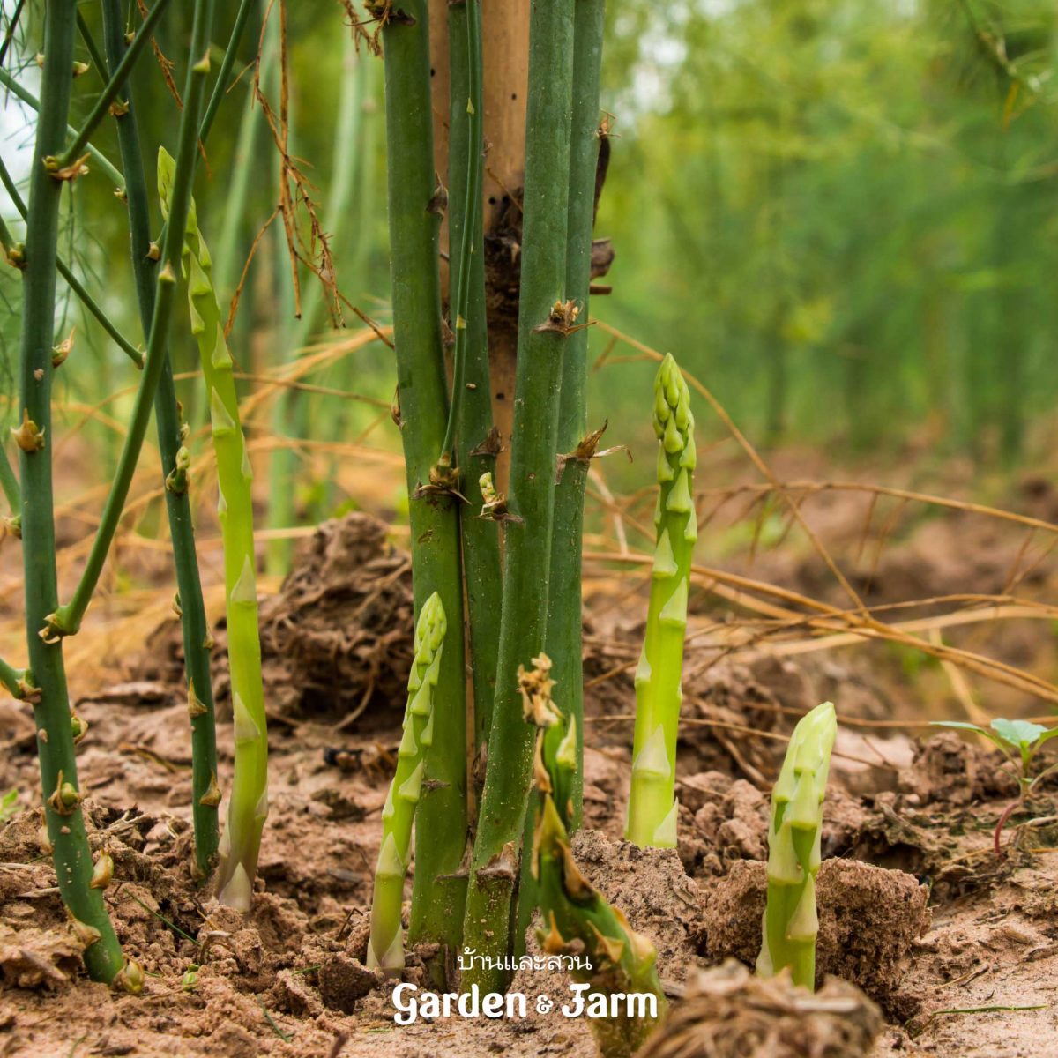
the pale green spear base at (406, 792) aperture needed ... 1cm.
bigger one among the pale green spear base at (406, 792) and the small green leaf at (977, 731) ... The pale green spear base.
true length of the asparagus spear at (237, 567) ... 24cm.
Euclidean the asparagus spear at (237, 567)–the pale green spear base at (406, 792) ... 9cm.
the pale green spear base at (406, 792) distance from viewpoint ... 49cm.
distance from camera to the small green leaf at (977, 731) ... 54cm.
